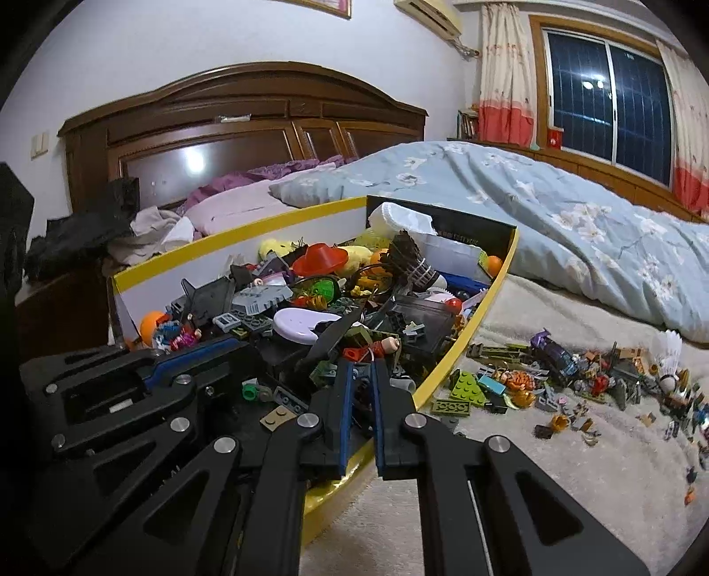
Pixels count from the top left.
quick check: the point at (422, 343) or the point at (560, 234) closer to cam?
(A) the point at (422, 343)
(B) the point at (560, 234)
A
Of the point at (449, 446) and the point at (208, 162), which lies nearer to the camera?
(A) the point at (449, 446)
(B) the point at (208, 162)
A
Along the viewing direction, how far away is the point at (438, 412)?
(A) 80 centimeters
(B) 10 centimeters
(C) 40 centimeters
(D) 20 centimeters
D
Less than 20 centimeters between the lens and the point at (430, 424)?
(A) Yes
(B) No
A
Estimate how far from the lens the point at (326, 436) is.
(A) 15 centimeters
(B) 60 centimeters
(C) 30 centimeters
(D) 8 centimeters
D
How far apart, point to point, are the point at (430, 424) and the point at (560, 234)?
(A) 51 centimeters
(B) 362 centimeters
(C) 98 centimeters
(D) 188 centimeters
A
